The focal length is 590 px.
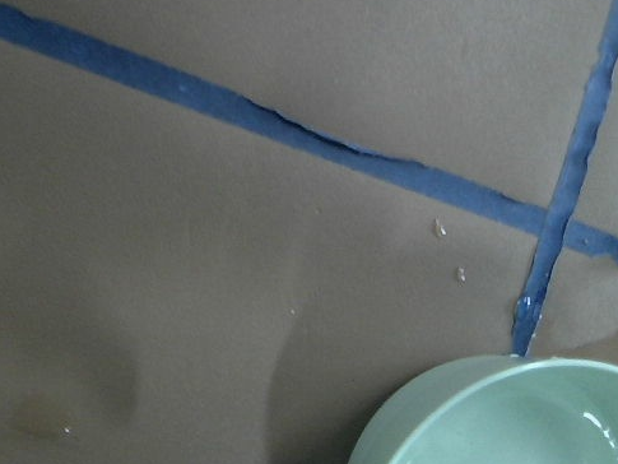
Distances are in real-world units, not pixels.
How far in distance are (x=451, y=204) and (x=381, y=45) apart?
0.06 meters

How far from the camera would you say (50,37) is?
171mm

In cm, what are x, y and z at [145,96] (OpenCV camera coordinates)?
(-4.9, -4.1, 17.8)

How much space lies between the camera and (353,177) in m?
0.19

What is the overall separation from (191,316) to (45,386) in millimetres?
47

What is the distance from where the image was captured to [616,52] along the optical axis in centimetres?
21.2

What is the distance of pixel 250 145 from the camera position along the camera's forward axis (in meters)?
0.19

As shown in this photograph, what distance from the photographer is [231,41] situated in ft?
0.60

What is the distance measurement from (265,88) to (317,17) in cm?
2.9

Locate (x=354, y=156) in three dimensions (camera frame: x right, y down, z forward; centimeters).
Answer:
(1.5, -2.5, 19.3)

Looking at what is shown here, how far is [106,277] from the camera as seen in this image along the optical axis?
0.587ft

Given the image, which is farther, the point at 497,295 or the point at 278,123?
the point at 497,295

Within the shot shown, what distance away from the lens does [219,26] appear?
0.597 feet

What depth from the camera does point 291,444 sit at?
0.639ft

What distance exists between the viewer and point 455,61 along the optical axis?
0.20 metres

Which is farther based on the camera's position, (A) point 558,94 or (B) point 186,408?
(A) point 558,94

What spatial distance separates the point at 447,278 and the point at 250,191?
7.4 cm

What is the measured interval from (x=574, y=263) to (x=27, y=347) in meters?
0.18

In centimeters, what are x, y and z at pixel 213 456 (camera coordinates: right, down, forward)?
(-3.1, 7.2, 18.9)

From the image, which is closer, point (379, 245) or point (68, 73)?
point (68, 73)

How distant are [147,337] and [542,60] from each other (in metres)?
0.16
